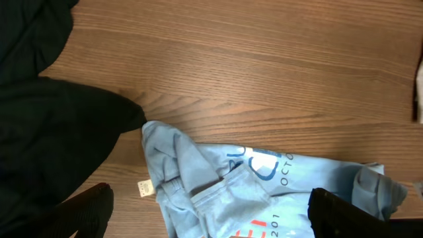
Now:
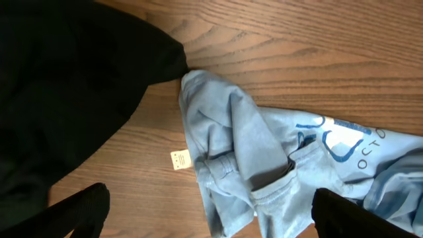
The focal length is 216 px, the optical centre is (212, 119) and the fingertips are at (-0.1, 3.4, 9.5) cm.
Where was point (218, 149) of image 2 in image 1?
[170, 174]
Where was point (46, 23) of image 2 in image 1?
[58, 99]
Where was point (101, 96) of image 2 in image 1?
[87, 142]
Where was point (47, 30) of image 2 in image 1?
[58, 103]
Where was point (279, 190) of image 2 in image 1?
[209, 195]
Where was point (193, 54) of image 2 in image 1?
[150, 112]
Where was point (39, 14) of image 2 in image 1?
[55, 95]
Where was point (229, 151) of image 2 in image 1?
[178, 175]
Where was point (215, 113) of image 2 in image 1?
[164, 148]
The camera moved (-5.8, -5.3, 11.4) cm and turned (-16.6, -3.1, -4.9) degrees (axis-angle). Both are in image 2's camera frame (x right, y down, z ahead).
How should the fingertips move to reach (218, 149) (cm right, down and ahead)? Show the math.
Same point in image 1: (170, 174)
Lens distortion: small
Corrected for the turn = (170, 174) rotated by (16.6, 3.1, 4.9) degrees = (181, 107)
Parallax in y = 107 − 149 = -42 px
Pixels from centre = 107 − 119 = -12 px
Depth = (focal length × move down − pixels from centre × move ahead) ÷ parallax = (216 × (-5.3) − (-12) × 11.4) ÷ (-42) = (-1144.8 − (-136.8)) ÷ (-42) = -1008 ÷ (-42) = 24.0 cm
Right of the camera = (x − centre x) × depth ÷ focal length = (218 − 212) × 24.0 ÷ 216 = 0.7 cm
Down from the camera = (y − centre y) × depth ÷ focal length = (149 − 119) × 24.0 ÷ 216 = 3.3 cm
Offset = (right, down, depth) − fingertips = (0.7, 3.3, 24.0) − (-0.1, 3.4, 9.5) = (0.8, -0.1, 14.5) cm
Is that point where the fingertips would close? no
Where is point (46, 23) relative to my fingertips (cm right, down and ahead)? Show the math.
Same point in image 1: (58, 99)
Lens distortion: small, but the point shifts too little to triangulate reliably
Estimated depth ≈ 18.2 cm
Right of the camera ≈ -14.2 cm
Down from the camera ≈ -8.2 cm
Offset = (right, down, depth) − fingertips = (-14.2, -8.2, 18.2) − (-0.1, 3.4, 9.5) = (-14.1, -11.6, 8.7) cm
Is that point where the fingertips would close? no
